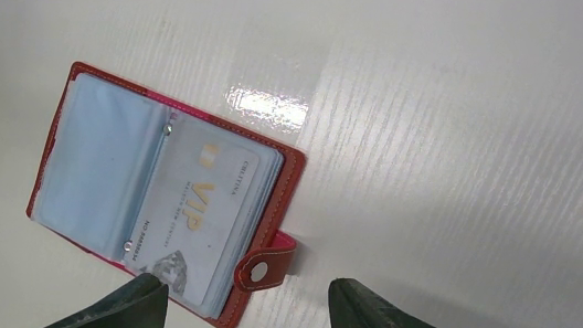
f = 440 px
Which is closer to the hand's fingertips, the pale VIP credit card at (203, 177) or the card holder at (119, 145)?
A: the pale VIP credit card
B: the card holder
A
